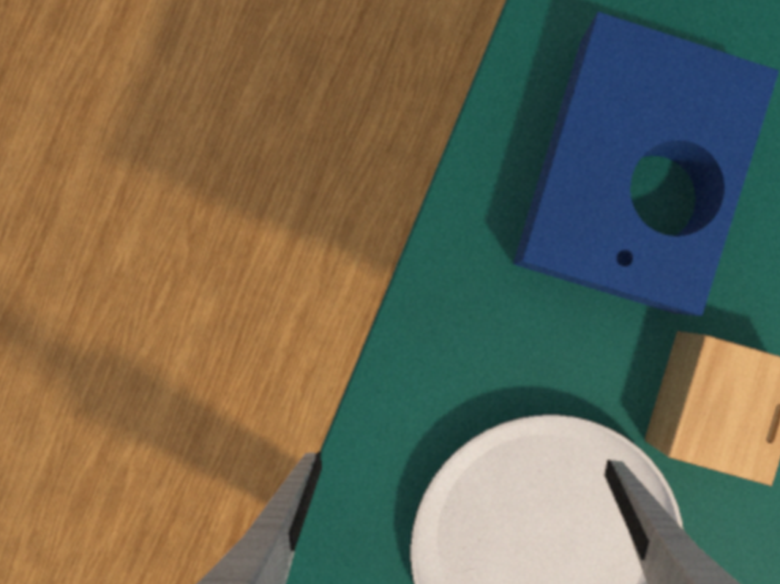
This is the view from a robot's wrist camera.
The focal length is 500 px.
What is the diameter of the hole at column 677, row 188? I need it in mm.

46 mm

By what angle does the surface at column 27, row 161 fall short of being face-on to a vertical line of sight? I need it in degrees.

0 deg

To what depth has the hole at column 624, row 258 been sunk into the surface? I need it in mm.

8 mm

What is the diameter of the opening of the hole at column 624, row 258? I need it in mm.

8 mm

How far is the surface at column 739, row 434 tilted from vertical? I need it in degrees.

90 deg

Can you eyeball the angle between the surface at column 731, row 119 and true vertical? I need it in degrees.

90 deg

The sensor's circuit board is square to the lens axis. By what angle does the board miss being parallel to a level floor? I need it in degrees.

4 deg

